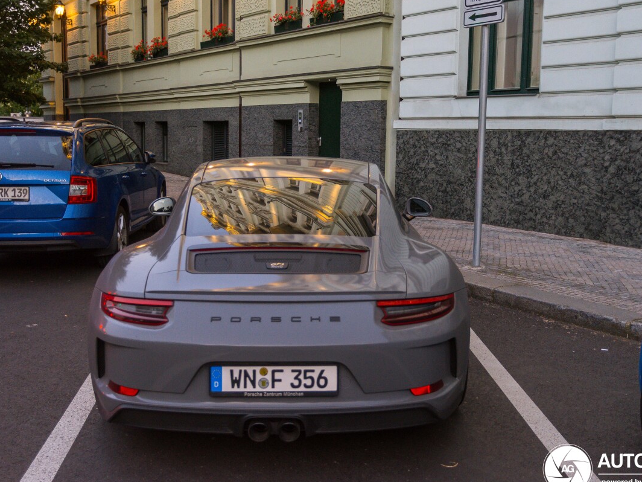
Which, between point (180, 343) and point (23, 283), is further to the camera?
point (23, 283)

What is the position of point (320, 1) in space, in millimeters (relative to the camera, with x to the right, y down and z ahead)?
(-17, -5011, 16229)

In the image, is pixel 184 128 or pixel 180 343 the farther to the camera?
pixel 184 128

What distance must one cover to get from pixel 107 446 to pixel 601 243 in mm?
8163

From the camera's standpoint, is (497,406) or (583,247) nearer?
(497,406)

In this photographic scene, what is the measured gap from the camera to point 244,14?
19.0 m

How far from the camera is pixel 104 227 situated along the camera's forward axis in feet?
28.3

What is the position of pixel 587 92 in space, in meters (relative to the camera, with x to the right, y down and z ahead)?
(3.75, -2.08, 10.77)

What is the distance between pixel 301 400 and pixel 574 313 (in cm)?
389

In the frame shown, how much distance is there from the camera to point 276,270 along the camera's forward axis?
3.59 meters

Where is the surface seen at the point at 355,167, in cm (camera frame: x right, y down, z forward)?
(22, -47, 495)

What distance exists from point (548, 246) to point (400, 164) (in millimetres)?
4805

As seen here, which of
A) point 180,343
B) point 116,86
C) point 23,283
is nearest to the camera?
point 180,343

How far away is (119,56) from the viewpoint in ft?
85.9

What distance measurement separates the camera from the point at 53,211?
8154mm

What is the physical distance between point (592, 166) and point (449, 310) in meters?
7.72

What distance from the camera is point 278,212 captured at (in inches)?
164

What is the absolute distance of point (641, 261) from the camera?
354 inches

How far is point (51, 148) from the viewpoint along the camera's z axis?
841cm

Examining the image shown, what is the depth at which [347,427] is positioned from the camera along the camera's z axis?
3.40 meters

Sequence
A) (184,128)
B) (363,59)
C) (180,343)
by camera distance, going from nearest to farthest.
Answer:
(180,343), (363,59), (184,128)

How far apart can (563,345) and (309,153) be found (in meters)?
11.7

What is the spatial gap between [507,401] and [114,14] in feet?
81.4
